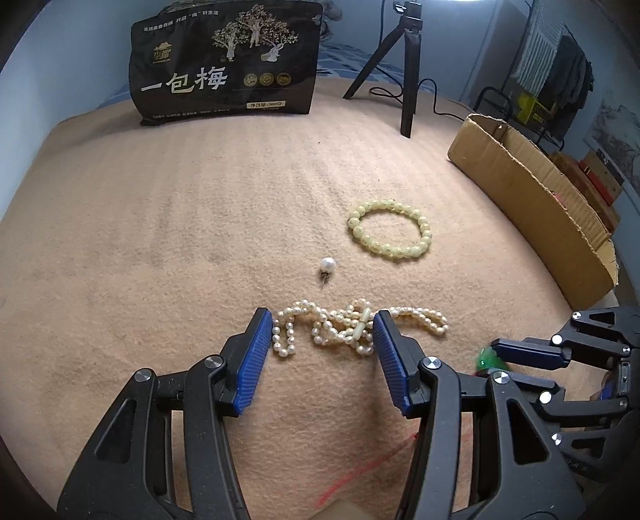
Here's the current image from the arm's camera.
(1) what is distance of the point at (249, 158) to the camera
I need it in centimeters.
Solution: About 19.7 centimeters
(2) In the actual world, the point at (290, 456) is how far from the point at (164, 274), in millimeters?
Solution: About 118 millimeters
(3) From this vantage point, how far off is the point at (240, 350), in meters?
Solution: About 0.082 meters
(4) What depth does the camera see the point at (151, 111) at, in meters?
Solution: About 0.215 meters
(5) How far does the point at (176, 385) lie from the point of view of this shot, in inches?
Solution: About 2.5 inches
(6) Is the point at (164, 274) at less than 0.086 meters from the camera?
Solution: Nope
